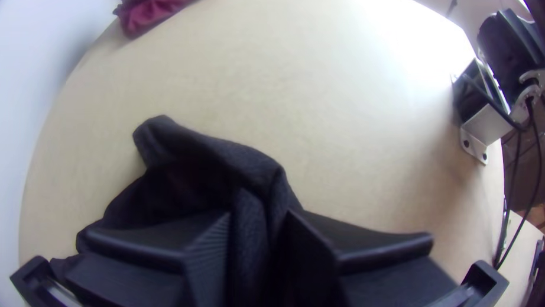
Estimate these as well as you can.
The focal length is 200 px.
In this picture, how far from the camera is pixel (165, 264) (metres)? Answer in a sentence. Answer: From where the picture was taken, pixel (165, 264) is about 0.036 m away.
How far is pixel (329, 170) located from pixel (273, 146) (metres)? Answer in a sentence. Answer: distance from pixel (329, 170) to pixel (273, 146) is roughly 0.045 m
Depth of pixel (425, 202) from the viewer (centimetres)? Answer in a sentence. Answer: The distance from the camera to pixel (425, 202) is 12.8 cm.
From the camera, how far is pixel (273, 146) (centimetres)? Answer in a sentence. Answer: From the lens, pixel (273, 146) is about 15.1 cm away.
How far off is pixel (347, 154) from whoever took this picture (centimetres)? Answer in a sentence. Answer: From the viewpoint of this photo, pixel (347, 154) is 14.7 cm away.
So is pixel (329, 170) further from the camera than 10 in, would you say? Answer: no
